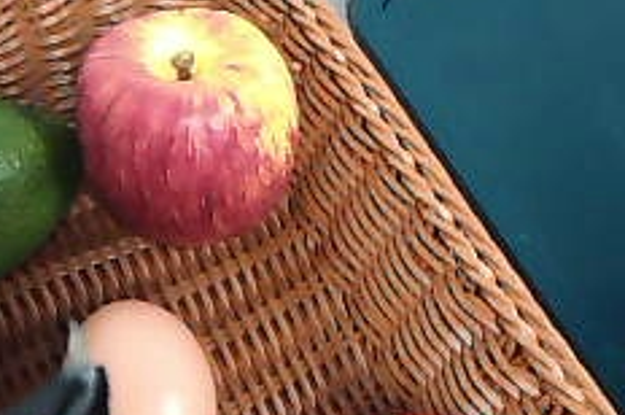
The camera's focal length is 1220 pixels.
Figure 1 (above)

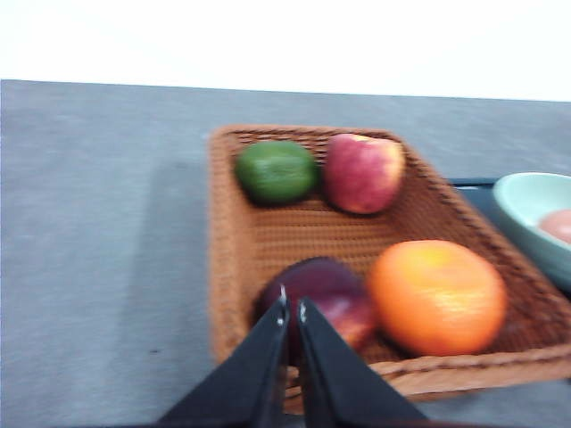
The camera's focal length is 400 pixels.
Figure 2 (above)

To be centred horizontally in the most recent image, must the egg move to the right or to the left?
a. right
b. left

b

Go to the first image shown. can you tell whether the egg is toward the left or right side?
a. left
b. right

a

